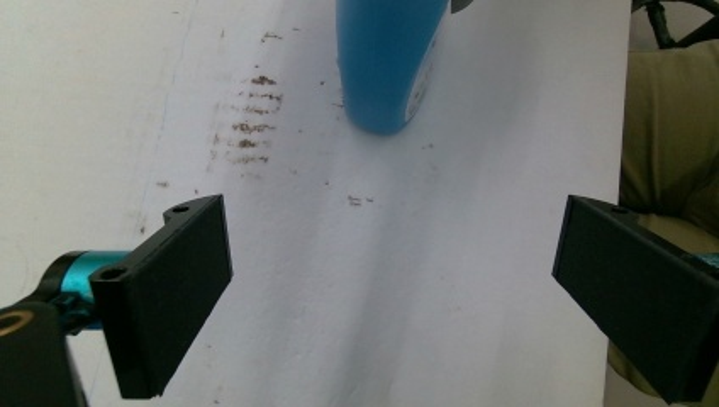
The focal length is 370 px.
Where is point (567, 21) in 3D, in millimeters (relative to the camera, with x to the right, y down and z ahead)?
(141, -124, 248)

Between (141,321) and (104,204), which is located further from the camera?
(104,204)

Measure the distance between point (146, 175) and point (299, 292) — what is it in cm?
12.8

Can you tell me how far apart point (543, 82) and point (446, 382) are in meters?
0.20

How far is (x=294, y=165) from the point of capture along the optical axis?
23.9 cm

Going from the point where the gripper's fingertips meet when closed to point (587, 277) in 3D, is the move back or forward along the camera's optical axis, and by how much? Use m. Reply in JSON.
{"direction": "back", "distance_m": 0.024}

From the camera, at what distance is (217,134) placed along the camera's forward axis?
244mm

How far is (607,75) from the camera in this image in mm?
241

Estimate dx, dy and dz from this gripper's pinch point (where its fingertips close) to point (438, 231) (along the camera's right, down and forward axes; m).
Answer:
(0.039, 0.010, 0.116)

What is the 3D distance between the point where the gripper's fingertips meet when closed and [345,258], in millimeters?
120

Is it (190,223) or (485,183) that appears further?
(485,183)

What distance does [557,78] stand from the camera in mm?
242

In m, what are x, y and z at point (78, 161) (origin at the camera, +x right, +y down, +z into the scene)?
(-0.188, -0.028, 0.245)

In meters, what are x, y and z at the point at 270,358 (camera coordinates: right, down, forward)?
(-0.054, 0.093, 0.221)

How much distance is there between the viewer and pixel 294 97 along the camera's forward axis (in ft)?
0.81

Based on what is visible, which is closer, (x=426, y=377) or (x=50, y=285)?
(x=50, y=285)

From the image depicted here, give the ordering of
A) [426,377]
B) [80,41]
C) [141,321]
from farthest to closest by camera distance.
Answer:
[80,41]
[426,377]
[141,321]

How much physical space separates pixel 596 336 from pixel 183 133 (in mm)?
289

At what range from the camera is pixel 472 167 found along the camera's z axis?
0.772 feet

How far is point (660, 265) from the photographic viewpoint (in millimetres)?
69

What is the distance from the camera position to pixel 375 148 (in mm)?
239

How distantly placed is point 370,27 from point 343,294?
0.15m

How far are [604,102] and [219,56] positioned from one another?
0.26 meters

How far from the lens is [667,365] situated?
2.67 inches

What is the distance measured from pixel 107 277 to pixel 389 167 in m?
0.19

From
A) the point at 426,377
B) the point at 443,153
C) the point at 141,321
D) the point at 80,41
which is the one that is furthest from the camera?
the point at 80,41

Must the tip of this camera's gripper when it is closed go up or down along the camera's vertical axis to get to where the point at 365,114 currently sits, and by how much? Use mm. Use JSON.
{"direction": "up", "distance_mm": 59}
